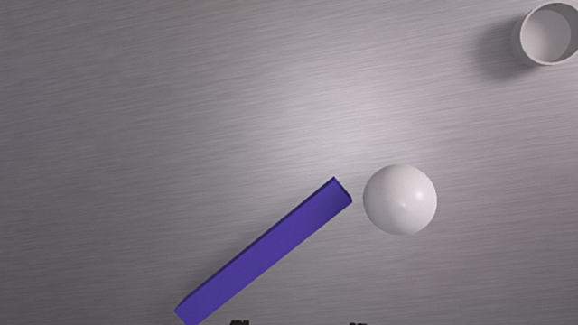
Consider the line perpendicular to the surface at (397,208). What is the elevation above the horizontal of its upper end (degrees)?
79
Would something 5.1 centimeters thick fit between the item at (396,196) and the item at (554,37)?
yes
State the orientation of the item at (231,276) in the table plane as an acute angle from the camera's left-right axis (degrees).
41
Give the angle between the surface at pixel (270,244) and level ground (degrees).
0
